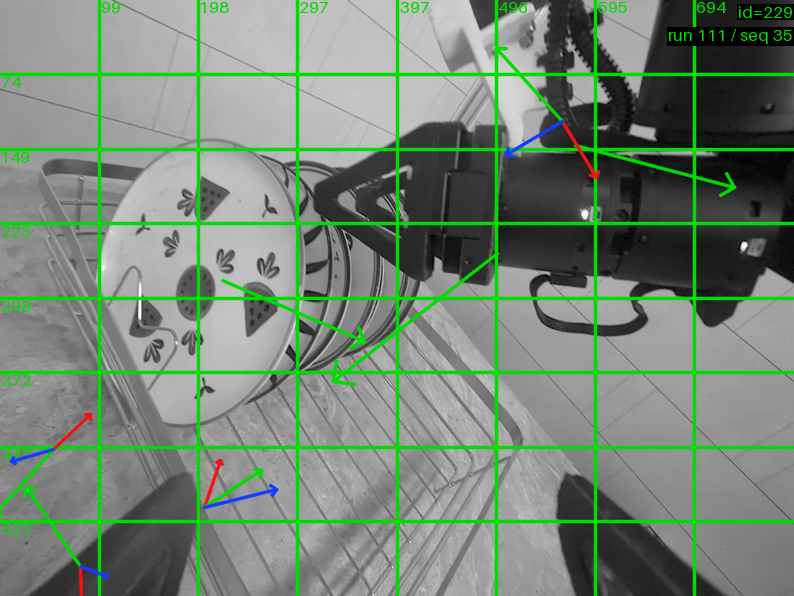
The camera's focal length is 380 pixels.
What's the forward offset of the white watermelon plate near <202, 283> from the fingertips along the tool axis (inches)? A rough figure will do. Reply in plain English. Something like 8 inches.
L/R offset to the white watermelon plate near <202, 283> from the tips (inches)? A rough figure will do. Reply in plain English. Probably 5 inches left.
